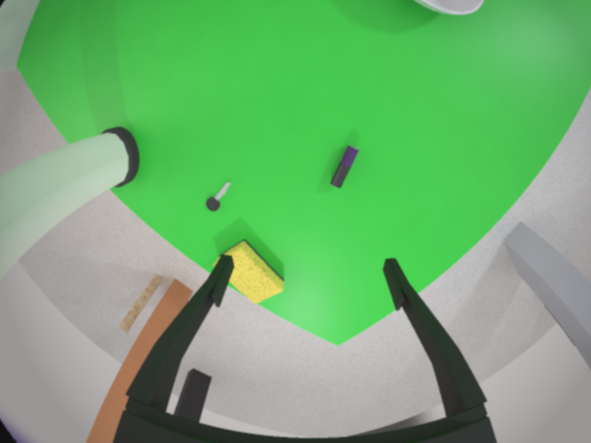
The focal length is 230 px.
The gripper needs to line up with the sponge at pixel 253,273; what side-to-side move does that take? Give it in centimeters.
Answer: 7.9 cm to the left
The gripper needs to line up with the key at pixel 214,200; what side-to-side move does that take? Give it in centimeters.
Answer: 12.5 cm to the left
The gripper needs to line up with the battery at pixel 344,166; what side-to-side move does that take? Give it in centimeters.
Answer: 3.8 cm to the right
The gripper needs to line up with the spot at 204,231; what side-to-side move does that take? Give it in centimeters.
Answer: 15.4 cm to the left
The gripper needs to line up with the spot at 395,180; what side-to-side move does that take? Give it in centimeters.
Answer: 10.6 cm to the right
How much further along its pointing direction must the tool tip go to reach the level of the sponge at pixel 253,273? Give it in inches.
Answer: 4.9 in
